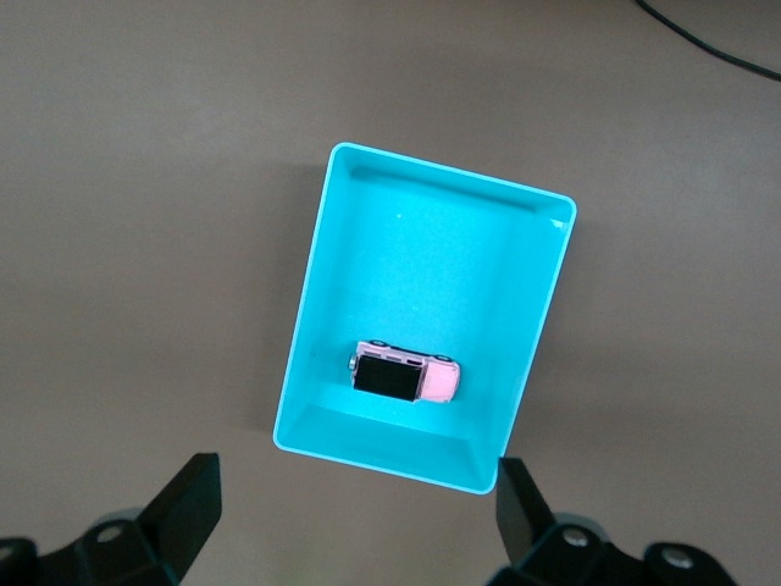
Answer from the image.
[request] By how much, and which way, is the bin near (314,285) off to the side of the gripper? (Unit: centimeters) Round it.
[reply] Left by 7 centimeters
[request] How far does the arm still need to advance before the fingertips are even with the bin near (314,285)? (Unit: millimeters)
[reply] ~340 millimeters
